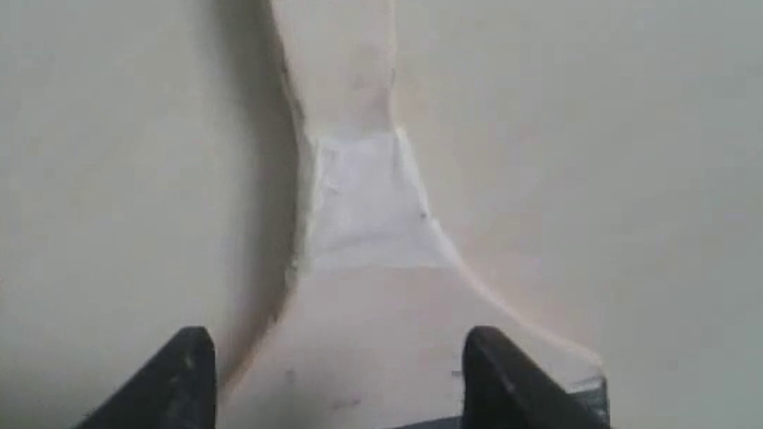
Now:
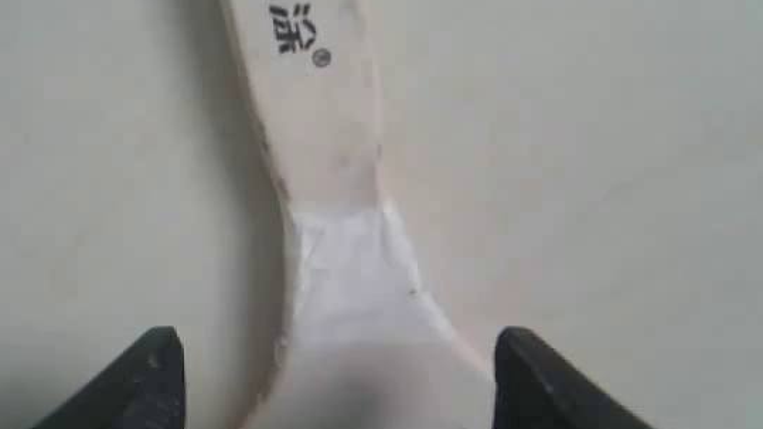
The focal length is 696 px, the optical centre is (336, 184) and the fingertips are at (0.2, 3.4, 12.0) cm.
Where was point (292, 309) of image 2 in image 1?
[305, 230]
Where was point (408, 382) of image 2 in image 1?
[415, 306]
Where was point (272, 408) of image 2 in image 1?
[282, 330]
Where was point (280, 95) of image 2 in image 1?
[300, 17]
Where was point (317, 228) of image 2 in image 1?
[331, 150]
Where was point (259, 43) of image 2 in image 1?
out of view
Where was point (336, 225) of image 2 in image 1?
[349, 147]
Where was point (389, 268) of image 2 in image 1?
[400, 191]
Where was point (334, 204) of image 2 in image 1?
[348, 127]
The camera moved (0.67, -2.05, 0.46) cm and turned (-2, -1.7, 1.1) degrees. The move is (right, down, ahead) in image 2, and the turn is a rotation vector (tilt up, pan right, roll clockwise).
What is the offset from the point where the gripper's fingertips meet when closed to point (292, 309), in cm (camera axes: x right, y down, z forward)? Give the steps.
Same point in image 1: (305, 230)
Lens distortion: small
Without the rotation = (305, 230) rotated by (2, 1.7, -1.1) degrees = (326, 206)
Disparity in y = 206 - 309 = -103 px
Pixels from centre = 206 - 184 = 22 px
Depth = (focal length * move down - pixels from centre * move ahead) / disparity = (696 * (-2.05) - 22 * 0.46) / (-103) = (-1426.8 - 10.12) / (-103) = -1436.92 / (-103) = 14.0 cm
Right of the camera = (x - centre x) * depth / focal length = (292 - 336) * 14.0 / 696 = -0.9 cm
Down from the camera = (y - centre y) * depth / focal length = (309 - 184) * 14.0 / 696 = 2.5 cm
From the fingertips = (right, down, depth) - fingertips = (-0.9, 2.5, 14.0) - (0.2, 3.4, 12.0) = (-1.1, -0.9, 2.0) cm
Would closing now pinch that exact spot? no
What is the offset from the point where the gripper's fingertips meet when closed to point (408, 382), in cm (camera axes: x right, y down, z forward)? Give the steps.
Same point in image 1: (415, 306)
Lens distortion: small
Without the rotation = (415, 306) rotated by (2, 1.7, -1.1) degrees = (438, 280)
Disparity in y = 280 - 382 = -102 px
Pixels from centre = 280 - 184 = 96 px
Depth = (focal length * move down - pixels from centre * move ahead) / disparity = (696 * (-2.05) - 96 * 0.46) / (-102) = (-1426.8 - 44.16) / (-102) = -1470.96 / (-102) = 14.4 cm
Right of the camera = (x - centre x) * depth / focal length = (408 - 336) * 14.4 / 696 = 1.5 cm
Down from the camera = (y - centre y) * depth / focal length = (382 - 184) * 14.4 / 696 = 4.1 cm
From the fingertips = (right, down, depth) - fingertips = (1.5, 4.1, 14.4) - (0.2, 3.4, 12.0) = (1.3, 0.7, 2.4) cm
Would closing now pinch that exact spot? no
